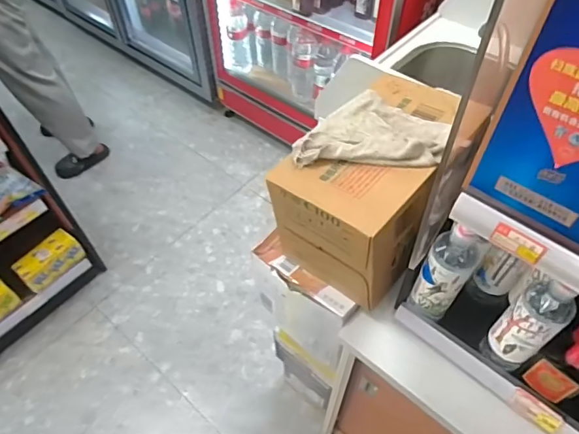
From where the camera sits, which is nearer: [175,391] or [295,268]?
[295,268]

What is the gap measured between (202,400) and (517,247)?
1.28 m

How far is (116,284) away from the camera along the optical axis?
171.7cm

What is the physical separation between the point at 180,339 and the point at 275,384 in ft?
1.22

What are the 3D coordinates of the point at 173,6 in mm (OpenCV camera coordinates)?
(-624, -1131, 2422)

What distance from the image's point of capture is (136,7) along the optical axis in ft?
7.93

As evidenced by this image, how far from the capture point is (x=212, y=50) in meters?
2.09

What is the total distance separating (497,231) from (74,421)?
141.1 centimetres

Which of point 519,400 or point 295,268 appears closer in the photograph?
point 519,400

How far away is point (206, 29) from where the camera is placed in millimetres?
2012

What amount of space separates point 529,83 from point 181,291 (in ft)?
4.95

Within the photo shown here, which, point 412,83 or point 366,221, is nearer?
point 366,221

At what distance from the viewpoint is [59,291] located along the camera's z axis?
157.9 cm

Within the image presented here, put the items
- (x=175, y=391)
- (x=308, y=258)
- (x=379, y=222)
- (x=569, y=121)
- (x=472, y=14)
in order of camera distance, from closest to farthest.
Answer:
(x=569, y=121) → (x=379, y=222) → (x=308, y=258) → (x=472, y=14) → (x=175, y=391)

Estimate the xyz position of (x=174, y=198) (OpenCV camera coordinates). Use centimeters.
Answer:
(-52.7, -8.5, 205.4)

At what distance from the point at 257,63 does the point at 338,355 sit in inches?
63.69

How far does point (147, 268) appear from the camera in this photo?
69.01 inches

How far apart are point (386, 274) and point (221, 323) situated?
41.29 inches

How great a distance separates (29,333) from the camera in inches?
60.92

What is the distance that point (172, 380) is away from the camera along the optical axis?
1527 millimetres

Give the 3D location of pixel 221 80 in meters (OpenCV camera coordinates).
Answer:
(-0.334, -0.666, 2.200)

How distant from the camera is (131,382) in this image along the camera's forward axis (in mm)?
1512

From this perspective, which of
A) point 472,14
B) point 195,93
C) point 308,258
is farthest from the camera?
point 195,93
